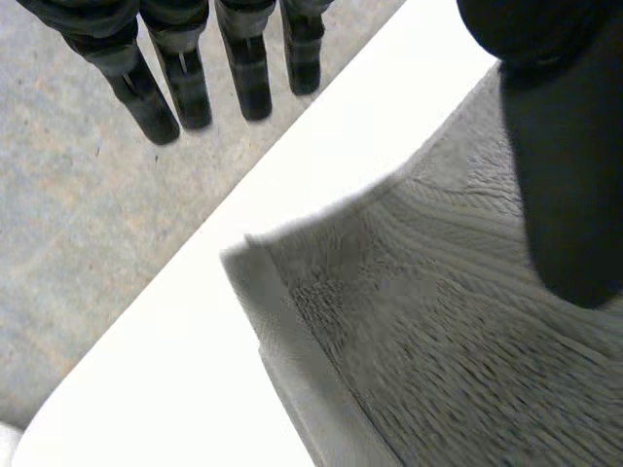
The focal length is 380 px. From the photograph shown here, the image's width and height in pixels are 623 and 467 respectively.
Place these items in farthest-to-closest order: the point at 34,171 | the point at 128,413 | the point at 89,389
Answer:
the point at 34,171 > the point at 89,389 > the point at 128,413

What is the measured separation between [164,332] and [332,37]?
46.3 centimetres

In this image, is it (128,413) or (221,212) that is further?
(221,212)

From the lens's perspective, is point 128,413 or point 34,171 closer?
point 128,413

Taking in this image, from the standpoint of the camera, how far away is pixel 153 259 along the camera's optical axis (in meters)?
0.500

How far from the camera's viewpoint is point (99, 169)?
45.7cm

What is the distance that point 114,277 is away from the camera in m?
0.484

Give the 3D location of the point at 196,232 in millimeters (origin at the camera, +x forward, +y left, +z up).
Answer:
(513, 156, 6)

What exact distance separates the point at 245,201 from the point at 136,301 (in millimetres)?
190

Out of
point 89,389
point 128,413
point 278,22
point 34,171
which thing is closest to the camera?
point 128,413

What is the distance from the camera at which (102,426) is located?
0.932ft

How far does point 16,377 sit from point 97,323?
0.106m

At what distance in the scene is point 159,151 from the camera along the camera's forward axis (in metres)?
0.481

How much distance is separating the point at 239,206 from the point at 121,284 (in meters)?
0.201

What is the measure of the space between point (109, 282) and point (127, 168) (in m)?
0.146

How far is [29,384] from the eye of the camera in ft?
1.527

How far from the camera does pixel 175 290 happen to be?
377mm

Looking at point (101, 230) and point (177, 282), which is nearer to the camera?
point (177, 282)

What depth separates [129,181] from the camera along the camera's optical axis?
18.63 inches

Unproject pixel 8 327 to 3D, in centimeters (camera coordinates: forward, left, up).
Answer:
(44.5, 35.8, -10.7)

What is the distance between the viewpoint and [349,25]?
1.835 feet

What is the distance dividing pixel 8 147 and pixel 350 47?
1.502 feet

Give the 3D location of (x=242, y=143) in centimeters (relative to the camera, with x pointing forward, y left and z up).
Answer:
(52.4, 9.5, 12.8)
